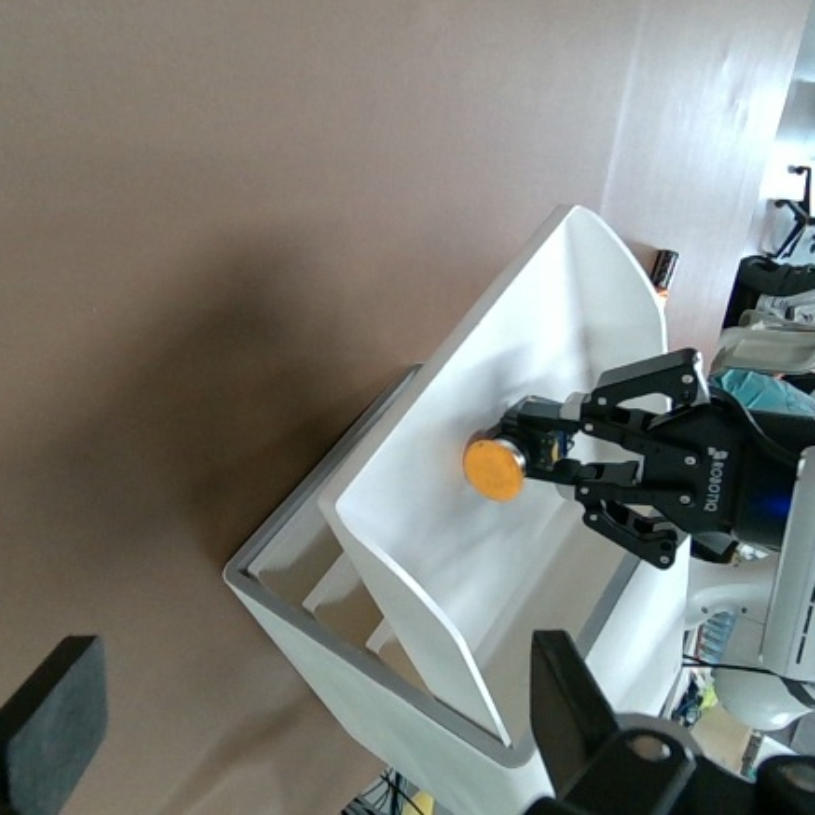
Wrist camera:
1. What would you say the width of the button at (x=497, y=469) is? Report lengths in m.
0.036
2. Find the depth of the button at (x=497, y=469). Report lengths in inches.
16.5
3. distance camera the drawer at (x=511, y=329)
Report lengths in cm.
43.3
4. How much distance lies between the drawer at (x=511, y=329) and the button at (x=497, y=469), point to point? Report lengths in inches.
3.3
